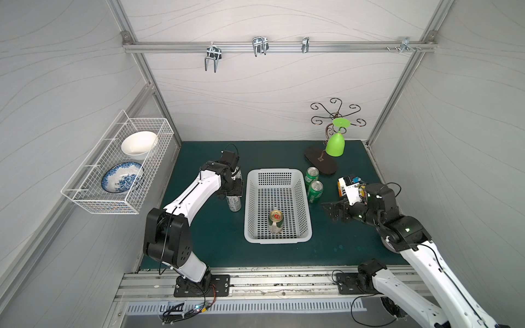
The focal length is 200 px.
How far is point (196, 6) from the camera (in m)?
0.75
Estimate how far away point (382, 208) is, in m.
0.53
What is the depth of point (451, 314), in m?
0.41
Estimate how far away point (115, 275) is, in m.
0.73
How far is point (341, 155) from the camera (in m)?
0.96
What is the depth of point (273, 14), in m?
0.76
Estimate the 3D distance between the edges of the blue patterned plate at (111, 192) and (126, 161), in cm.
10.5
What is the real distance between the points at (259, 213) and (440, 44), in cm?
102.1
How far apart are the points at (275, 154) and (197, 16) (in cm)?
72.6
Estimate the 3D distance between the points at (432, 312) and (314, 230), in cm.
38.6
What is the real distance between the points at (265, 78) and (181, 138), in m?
0.66
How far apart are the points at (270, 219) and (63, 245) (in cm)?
62.9
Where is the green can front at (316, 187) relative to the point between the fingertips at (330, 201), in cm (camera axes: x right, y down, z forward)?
-1.0, -2.4, 18.1
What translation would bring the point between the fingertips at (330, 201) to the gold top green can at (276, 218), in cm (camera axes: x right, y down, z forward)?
-19.6, 8.5, 7.8
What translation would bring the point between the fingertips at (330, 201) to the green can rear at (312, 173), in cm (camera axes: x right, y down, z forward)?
-1.5, -8.4, 23.1
